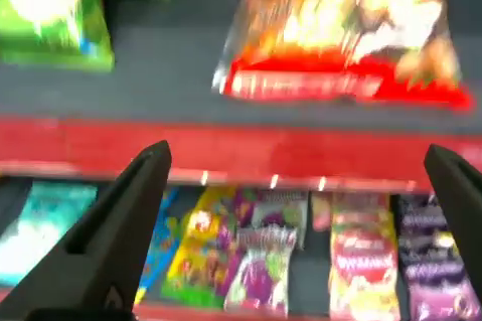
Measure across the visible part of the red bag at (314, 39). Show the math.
Actual size ≈ 15.7 cm
Endpoints: (228, 36), (452, 45)
Size in pixels = √((452 - 228)² + (45 - 36)²) = 224 px
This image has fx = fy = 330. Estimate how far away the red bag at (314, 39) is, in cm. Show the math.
Depth = focal length × actual size / size in pixels = 330 × 15.7 / 224 = 23.1 cm
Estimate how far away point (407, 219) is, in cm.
63.6
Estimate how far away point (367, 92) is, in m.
0.223
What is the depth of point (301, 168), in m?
0.220
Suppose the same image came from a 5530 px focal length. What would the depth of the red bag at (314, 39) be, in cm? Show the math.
Depth = focal length × actual size / size in pixels = 5530 × 15.7 / 224 = 387.6 cm
